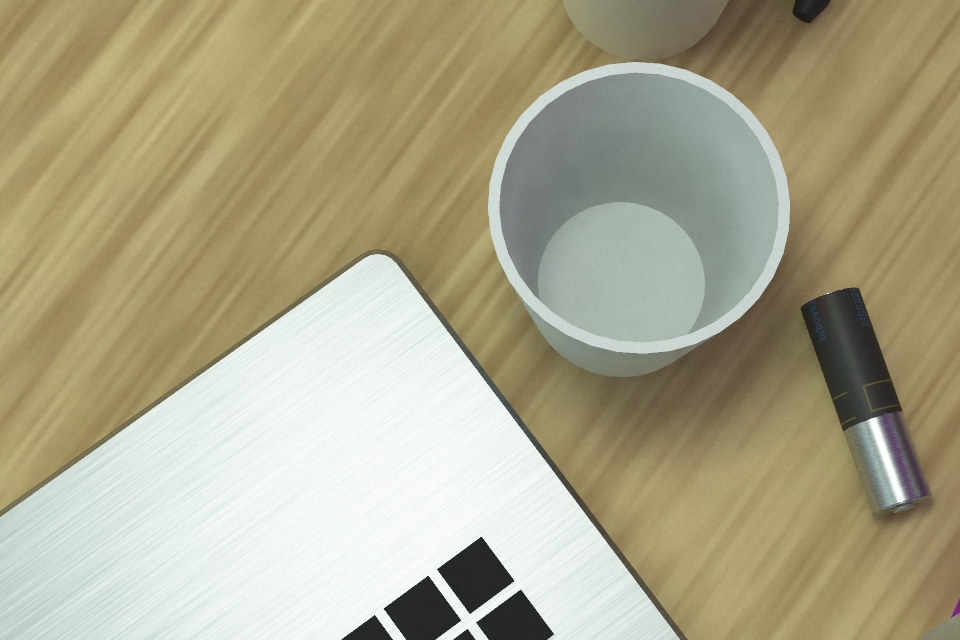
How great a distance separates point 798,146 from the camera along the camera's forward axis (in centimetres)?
74.7

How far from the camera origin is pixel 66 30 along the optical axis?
75.6cm

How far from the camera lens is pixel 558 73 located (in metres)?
0.752

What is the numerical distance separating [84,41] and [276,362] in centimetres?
12.1

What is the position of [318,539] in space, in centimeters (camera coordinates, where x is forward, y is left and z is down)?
(70.9, 4.7, 6.3)

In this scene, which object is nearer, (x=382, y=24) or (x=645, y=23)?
(x=645, y=23)

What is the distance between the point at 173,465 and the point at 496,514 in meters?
0.095

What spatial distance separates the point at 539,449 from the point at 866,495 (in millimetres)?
96

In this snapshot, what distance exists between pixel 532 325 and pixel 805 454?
0.294 feet

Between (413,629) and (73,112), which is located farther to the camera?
(73,112)

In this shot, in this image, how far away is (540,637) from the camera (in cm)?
70.1

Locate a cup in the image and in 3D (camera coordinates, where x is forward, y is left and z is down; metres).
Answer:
(637, 214), at (0.738, -0.047, -0.032)

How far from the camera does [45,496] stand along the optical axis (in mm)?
712

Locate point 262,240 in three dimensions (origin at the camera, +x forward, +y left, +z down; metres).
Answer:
(0.741, 0.066, -0.024)

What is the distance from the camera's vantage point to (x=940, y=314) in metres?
0.735

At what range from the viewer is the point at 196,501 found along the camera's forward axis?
0.711 meters

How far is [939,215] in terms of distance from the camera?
2.435 ft
